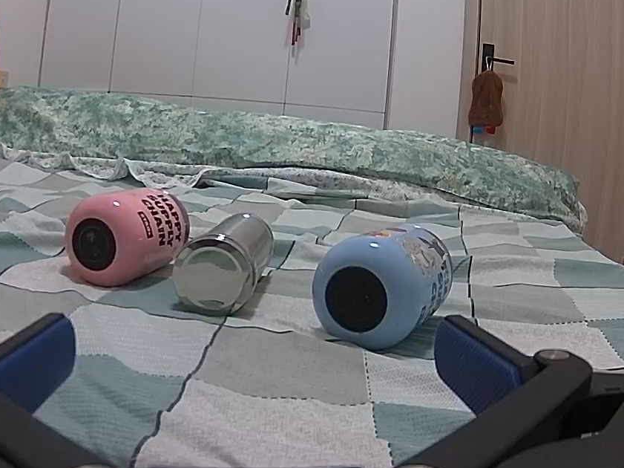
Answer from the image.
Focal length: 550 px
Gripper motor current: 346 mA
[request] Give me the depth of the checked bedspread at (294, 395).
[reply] 27.6 cm.
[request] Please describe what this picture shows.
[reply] Three cylindrical containers, one pink, one silver and one blue, lie on their sides on a checked bedspread in front of a gripper, with a rolled floral cover, white cabinets and a wooden door behind them.
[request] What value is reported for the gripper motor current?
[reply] The gripper motor current is reported as 346 mA.
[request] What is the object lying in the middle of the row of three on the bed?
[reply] A silver cylindrical container
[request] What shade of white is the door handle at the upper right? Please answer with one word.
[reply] Black
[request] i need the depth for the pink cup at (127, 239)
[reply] 45.3 cm.
